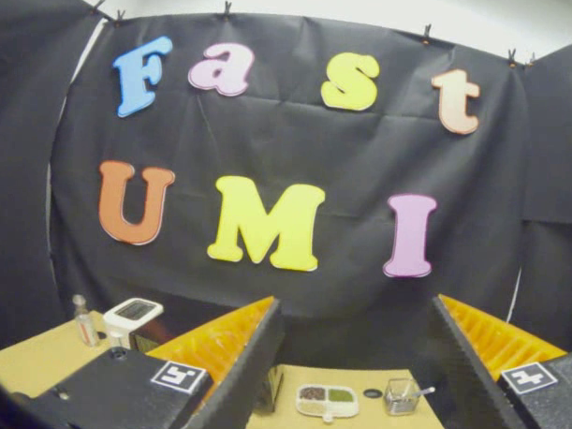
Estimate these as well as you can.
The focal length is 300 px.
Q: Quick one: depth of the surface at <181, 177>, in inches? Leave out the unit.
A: 37.9
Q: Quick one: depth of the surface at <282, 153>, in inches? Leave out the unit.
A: 36.5
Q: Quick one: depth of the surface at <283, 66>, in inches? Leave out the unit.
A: 35.9
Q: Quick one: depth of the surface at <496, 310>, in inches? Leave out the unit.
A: 30.8
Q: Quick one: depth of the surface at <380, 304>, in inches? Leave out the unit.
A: 34.9
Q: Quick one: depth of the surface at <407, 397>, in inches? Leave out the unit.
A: 23.7
